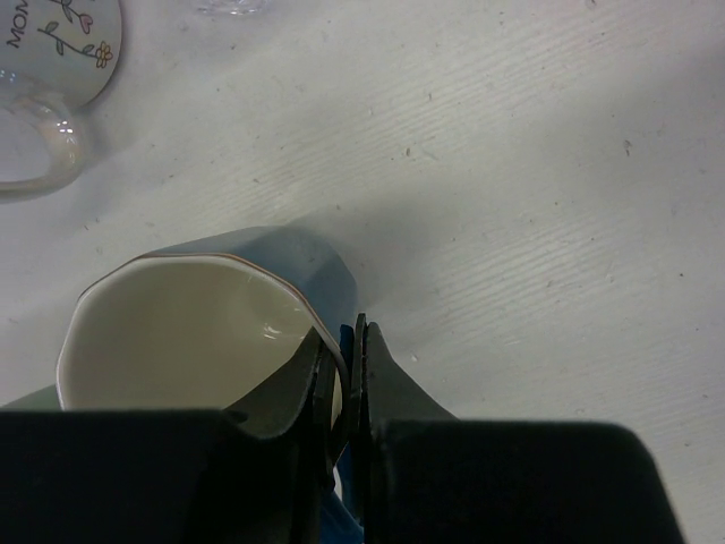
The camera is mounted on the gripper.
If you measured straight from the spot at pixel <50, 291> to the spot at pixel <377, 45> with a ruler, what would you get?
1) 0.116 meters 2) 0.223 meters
2

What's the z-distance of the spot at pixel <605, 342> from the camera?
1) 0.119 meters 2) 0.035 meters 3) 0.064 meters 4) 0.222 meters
4

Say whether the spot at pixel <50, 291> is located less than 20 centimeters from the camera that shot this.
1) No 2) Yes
1

